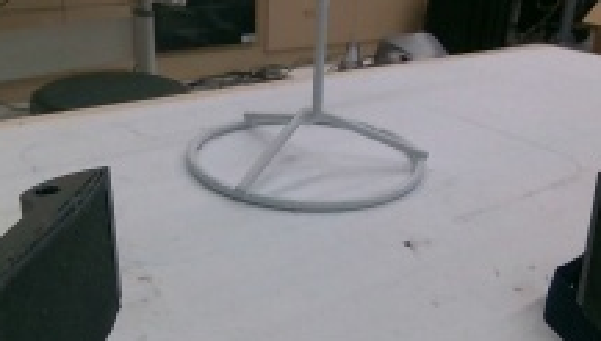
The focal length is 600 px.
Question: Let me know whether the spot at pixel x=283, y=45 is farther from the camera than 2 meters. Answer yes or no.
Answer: yes

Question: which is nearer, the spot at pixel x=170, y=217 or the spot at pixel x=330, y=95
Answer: the spot at pixel x=170, y=217

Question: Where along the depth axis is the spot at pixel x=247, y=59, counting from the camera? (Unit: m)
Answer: 2.99 meters

